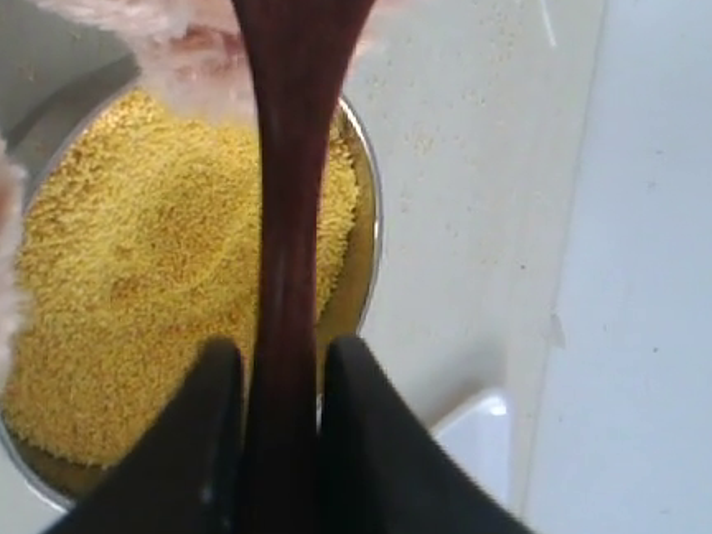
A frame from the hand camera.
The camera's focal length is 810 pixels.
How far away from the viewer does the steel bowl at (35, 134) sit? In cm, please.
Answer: 19.2 cm
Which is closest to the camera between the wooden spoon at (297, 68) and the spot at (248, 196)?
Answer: The wooden spoon at (297, 68)
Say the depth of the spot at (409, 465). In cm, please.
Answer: 8.8 cm
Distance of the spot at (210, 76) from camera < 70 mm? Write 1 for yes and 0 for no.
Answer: 0
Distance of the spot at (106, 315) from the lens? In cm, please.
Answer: 23.4 cm
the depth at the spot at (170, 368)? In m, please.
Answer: 0.260 m
